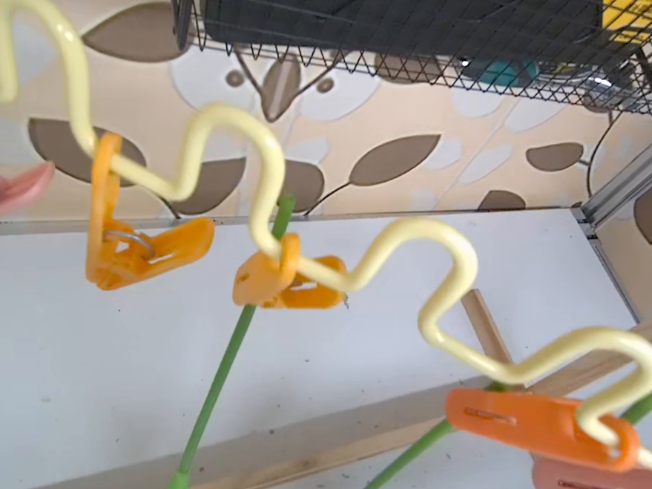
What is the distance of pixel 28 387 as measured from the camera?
16.58 inches

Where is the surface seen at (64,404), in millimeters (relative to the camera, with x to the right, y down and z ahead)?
(-227, 130, 423)

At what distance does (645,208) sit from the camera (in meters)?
0.788

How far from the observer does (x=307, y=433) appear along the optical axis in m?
0.476

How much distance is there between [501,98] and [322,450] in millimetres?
407

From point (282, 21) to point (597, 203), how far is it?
30.03 inches

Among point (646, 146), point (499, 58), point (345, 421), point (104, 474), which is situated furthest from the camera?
point (646, 146)

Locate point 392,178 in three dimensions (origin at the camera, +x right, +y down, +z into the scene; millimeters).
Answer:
(84, -77, 632)

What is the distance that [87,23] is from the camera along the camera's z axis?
37.5 centimetres

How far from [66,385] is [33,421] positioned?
0.036 metres

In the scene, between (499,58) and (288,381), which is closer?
(499,58)

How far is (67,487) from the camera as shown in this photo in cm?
39.1

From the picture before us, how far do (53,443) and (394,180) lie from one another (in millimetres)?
453

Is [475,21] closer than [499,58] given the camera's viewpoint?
Yes

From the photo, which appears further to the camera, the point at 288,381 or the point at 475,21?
the point at 288,381

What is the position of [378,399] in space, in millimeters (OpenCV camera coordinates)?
(55, 154, 519)

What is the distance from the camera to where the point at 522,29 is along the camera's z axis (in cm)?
25.6

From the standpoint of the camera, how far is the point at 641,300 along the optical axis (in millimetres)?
794

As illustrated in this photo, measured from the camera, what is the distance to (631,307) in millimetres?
730

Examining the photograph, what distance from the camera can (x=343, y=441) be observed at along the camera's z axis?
482 millimetres

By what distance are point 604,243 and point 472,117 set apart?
0.427 meters

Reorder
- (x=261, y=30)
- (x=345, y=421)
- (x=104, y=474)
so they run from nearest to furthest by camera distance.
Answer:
(x=261, y=30) → (x=104, y=474) → (x=345, y=421)

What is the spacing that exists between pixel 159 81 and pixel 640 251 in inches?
29.74
